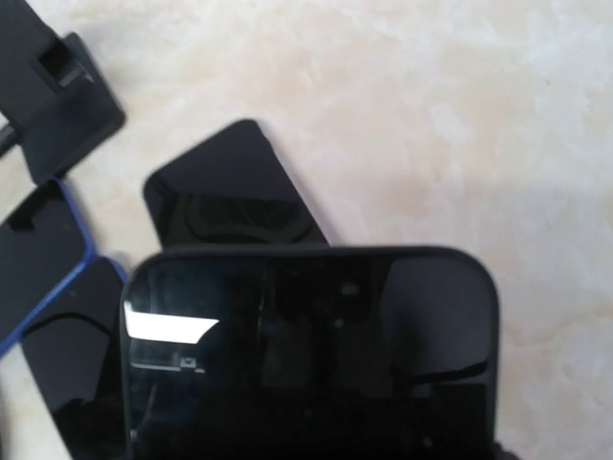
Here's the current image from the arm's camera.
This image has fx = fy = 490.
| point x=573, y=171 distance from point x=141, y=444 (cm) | 20 |
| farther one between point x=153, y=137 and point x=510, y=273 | point x=153, y=137 |
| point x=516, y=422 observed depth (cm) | 17 |
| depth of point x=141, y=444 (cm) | 9 |
